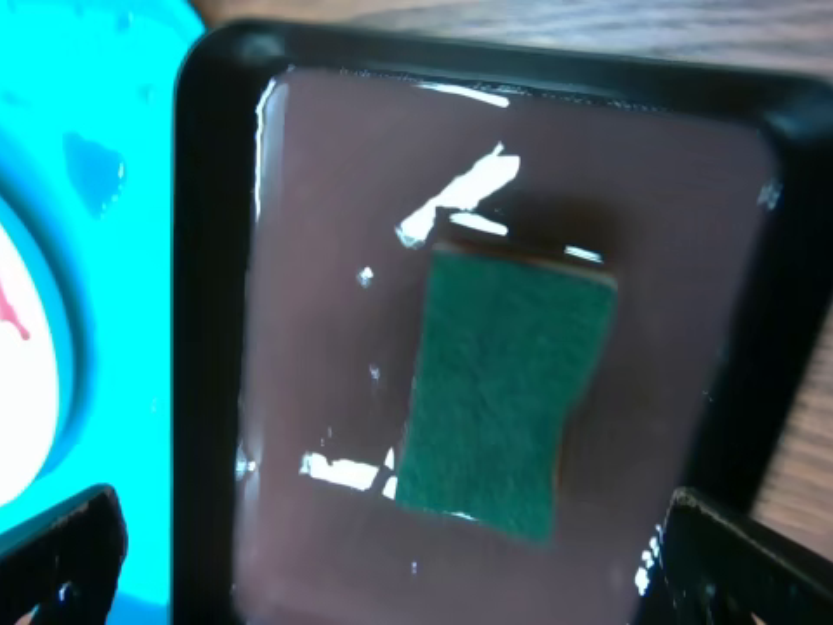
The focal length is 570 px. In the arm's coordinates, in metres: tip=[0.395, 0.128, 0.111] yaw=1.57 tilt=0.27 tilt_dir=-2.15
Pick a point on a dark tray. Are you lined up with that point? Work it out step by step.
Dark tray: at (806, 118)
Where the gripper would land: (457, 341)
Offset right in the image: about 0.091 m
Offset up in the image: about 0.068 m
Image right, in the arm's axes = (cos(yaw), sin(yaw)) = (cos(1.57), sin(1.57)) = (0.001, 1.000)
Image up, in the arm's axes = (-sin(yaw), cos(yaw)) = (-1.000, 0.001)
Move = offset right * image right + offset up * image up = 0.091 * (0.001, 1.000) + 0.068 * (-1.000, 0.001) = (-0.068, 0.091) m
Goal = tip + move = (0.395, 0.128) + (-0.068, 0.091) = (0.327, 0.219) m
Length of the move = sqrt((-0.068)^2 + 0.091^2) = 0.114 m
Lined up (within 0.02 m)? 0.114 >= 0.02, so no
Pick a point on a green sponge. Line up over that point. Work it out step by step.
Green sponge: at (518, 320)
Where the gripper would land: (457, 341)
Offset right in the image: about 0.018 m
Offset up in the image: about 0.008 m
Image right, in the arm's axes = (cos(yaw), sin(yaw)) = (cos(1.57), sin(1.57)) = (0.001, 1.000)
Image up, in the arm's axes = (-sin(yaw), cos(yaw)) = (-1.000, 0.001)
Move = offset right * image right + offset up * image up = 0.018 * (0.001, 1.000) + 0.008 * (-1.000, 0.001) = (-0.008, 0.018) m
Goal = tip + move = (0.395, 0.128) + (-0.008, 0.018) = (0.387, 0.146) m
Length of the move = sqrt((-0.008)^2 + 0.018^2) = 0.01970 m
Lined up to begin with (within 0.02 m)? 0.01970 < 0.02, so yes
